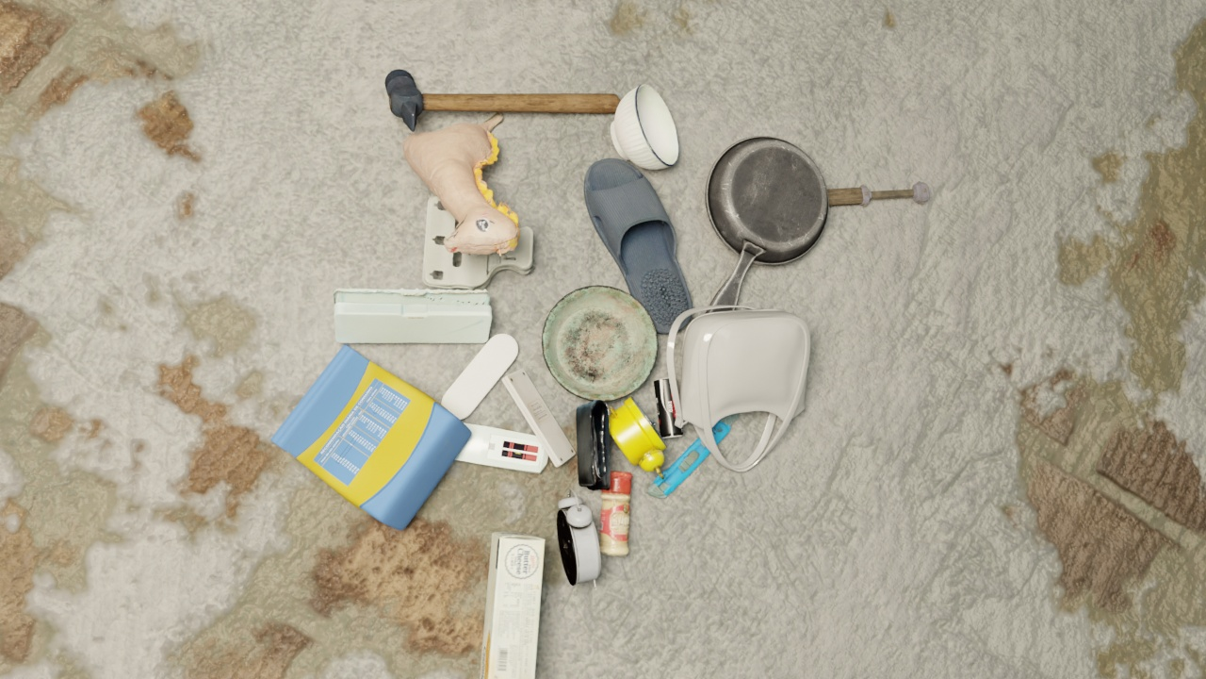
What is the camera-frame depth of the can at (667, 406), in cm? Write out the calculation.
Edge pixels: (656, 379), (672, 438)
Actual span across the line of sight: about 8.3 cm
Span in the image = sqrt((672 - 656)^2 + (438 - 379)^2) = 61 px
Focal length: about 860 px
Distance = focal length * actual span / span in the image = 860 * 8.3 / 61 = 117.0 cm
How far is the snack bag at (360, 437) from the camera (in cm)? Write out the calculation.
Edge pixels: (309, 388), (437, 485)
Actual span across the line of sight: about 20.0 cm
Span in the image = sqrt((437 - 309)^2 + (485 - 388)^2) = 161 px
Distance = focal length * actual span / span in the image = 860 * 20.0 / 161 = 106.8 cm
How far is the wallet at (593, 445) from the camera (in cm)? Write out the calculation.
Edge pixels: (592, 401), (594, 490)
Actual span across the line of sight: about 11.6 cm
Span in the image = sqrt((594 - 592)^2 + (490 - 401)^2) = 89 px
Distance = focal length * actual span / span in the image = 860 * 11.6 / 89 = 112.1 cm
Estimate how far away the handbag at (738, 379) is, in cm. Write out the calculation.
Edge pixels: (738, 305), (738, 472)
Actual span across the line of sight: about 22.5 cm
Span in the image = 472 - 305 = 167 px
Distance = focal length * actual span / span in the image = 860 * 22.5 / 167 = 115.9 cm
